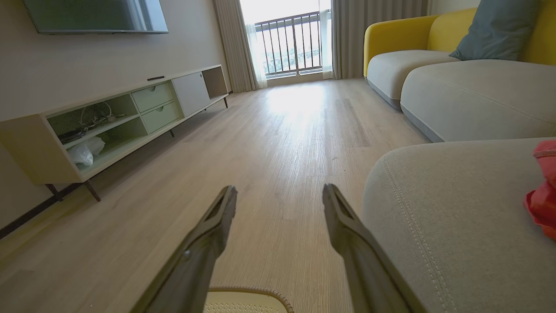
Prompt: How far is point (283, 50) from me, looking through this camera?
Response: about 338cm

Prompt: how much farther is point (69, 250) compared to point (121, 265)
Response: about 11cm

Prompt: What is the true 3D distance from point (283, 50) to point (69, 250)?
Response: about 340cm

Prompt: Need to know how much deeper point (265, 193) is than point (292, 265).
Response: about 35cm

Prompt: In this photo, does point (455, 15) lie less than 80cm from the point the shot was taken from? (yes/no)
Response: no

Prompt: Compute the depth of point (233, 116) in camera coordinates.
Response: about 228cm

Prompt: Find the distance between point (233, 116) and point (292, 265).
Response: about 186cm

